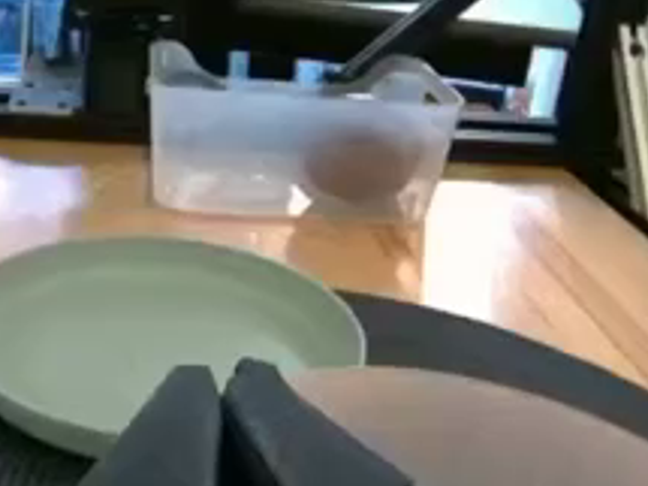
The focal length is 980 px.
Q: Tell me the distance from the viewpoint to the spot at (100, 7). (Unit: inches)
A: 26.6 inches
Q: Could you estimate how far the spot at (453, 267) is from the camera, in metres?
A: 0.598 metres
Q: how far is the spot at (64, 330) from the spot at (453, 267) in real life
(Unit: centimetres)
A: 24.5 centimetres
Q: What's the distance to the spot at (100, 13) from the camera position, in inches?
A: 26.9 inches
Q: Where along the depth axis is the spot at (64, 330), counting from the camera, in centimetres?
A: 45.1 centimetres
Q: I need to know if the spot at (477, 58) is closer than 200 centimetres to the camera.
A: yes
